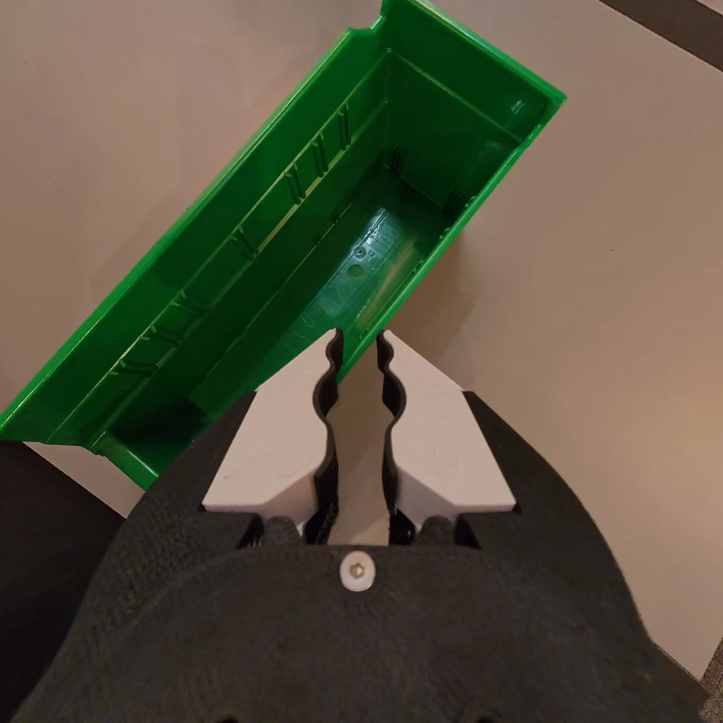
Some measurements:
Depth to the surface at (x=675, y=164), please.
The surface at (x=675, y=164) sits about 9.8 inches away.
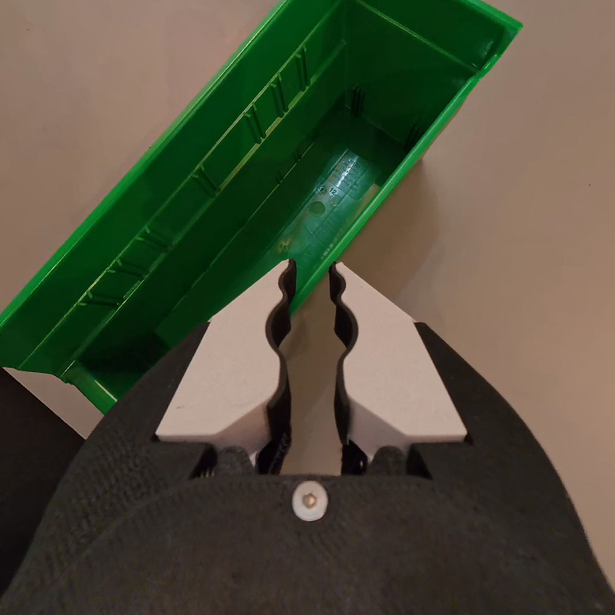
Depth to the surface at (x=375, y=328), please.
The surface at (x=375, y=328) sits about 3.6 inches away.
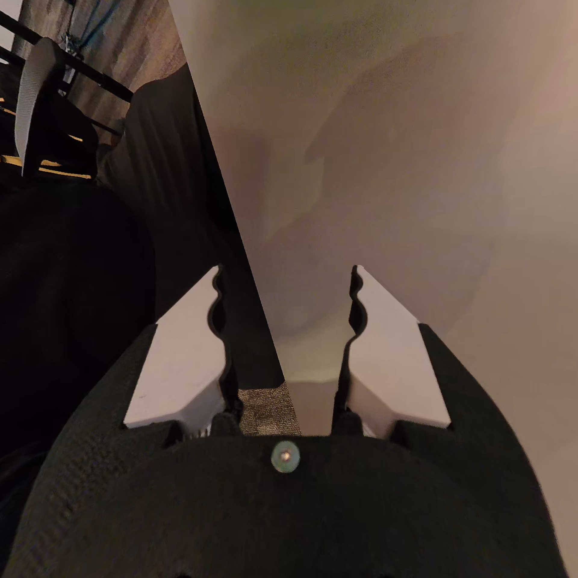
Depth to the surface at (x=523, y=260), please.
The surface at (x=523, y=260) sits about 5.7 inches away.
